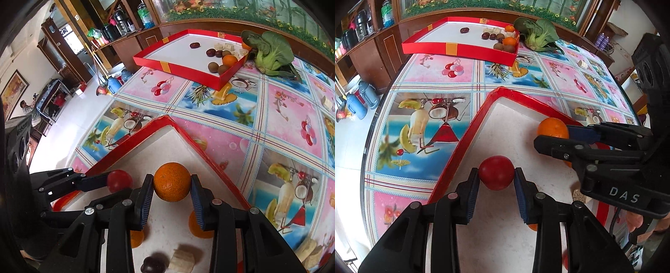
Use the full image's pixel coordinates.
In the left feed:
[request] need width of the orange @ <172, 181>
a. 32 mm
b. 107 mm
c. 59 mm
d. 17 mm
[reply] a.
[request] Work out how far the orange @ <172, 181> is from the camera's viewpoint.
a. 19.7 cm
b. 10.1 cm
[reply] b.
